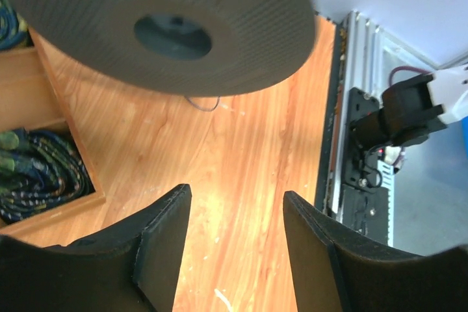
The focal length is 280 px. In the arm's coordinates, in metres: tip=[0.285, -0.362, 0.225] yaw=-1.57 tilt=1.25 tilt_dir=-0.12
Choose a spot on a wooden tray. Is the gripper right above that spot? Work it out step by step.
Wooden tray: pixel (9, 97)
Going straight down, the gripper lands at: (174, 232)
Gap right in the picture: about -0.199 m
Gap up in the picture: about 0.133 m
Picture right, in the arm's axes = (cos(yaw), sin(yaw)) = (cos(-1.57), sin(-1.57)) = (0.001, -1.000)
Picture up, in the arm's axes = (-sin(yaw), cos(yaw)) = (1.000, 0.001)
Move = gap right * picture right + gap up * picture up = -0.199 * (0.001, -1.000) + 0.133 * (1.000, 0.001) = (0.133, 0.199) m
Goal = tip + move = (0.285, -0.362) + (0.133, 0.199) = (0.418, -0.163) m
Distance to move = sqrt(0.133^2 + 0.199^2) = 0.239 m
Lined up (within 0.02 m)? 0.239 >= 0.02, so no
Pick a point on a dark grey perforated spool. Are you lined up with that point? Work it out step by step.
Dark grey perforated spool: pixel (260, 32)
Going straight down, the gripper lands at: (174, 232)
Gap right in the picture: about 0.011 m
Gap up in the picture: about 0.107 m
Picture right, in the arm's axes = (cos(yaw), sin(yaw)) = (cos(-1.57), sin(-1.57)) = (0.001, -1.000)
Picture up, in the arm's axes = (-sin(yaw), cos(yaw)) = (1.000, 0.001)
Move = gap right * picture right + gap up * picture up = 0.011 * (0.001, -1.000) + 0.107 * (1.000, 0.001) = (0.107, -0.011) m
Goal = tip + move = (0.285, -0.362) + (0.107, -0.011) = (0.392, -0.373) m
Distance to move = sqrt(0.107^2 + (-0.011)^2) = 0.108 m
Lined up (within 0.02 m)? 0.108 >= 0.02, so no
